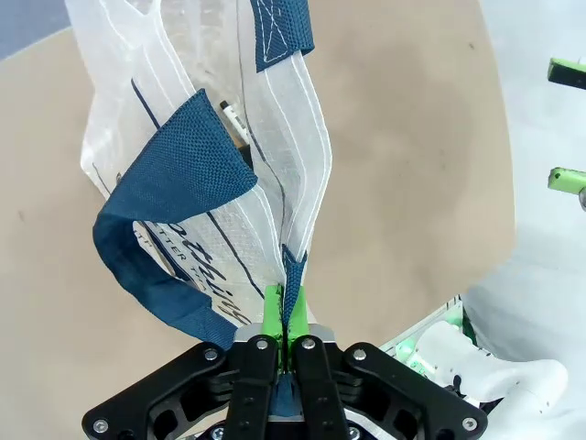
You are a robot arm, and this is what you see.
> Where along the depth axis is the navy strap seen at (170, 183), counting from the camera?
Estimated at 11.5 cm.
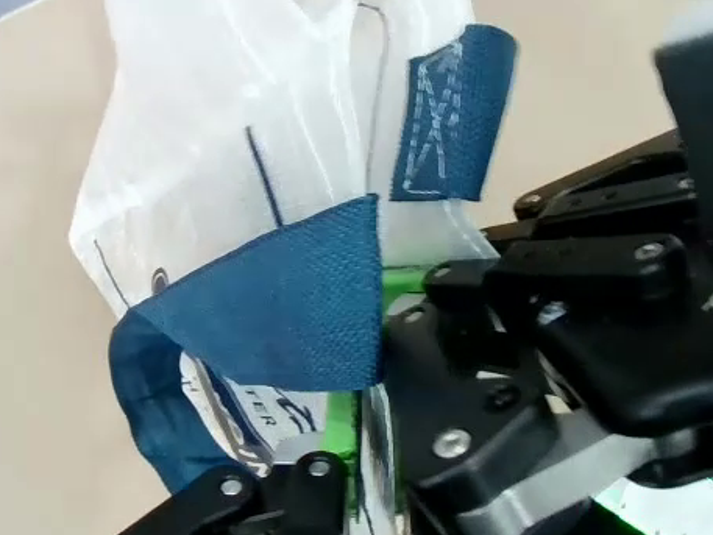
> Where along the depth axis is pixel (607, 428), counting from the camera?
Estimated at 7.6 cm.
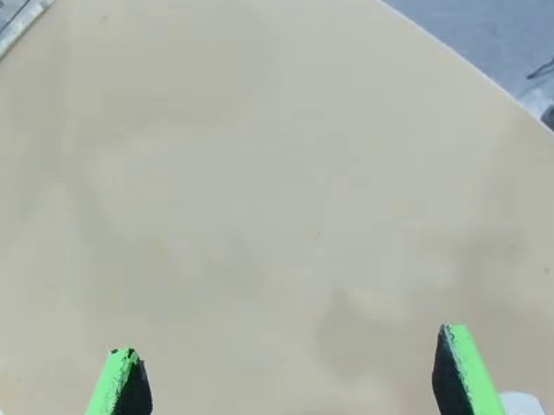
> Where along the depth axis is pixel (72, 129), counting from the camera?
Estimated at 52.6 cm.
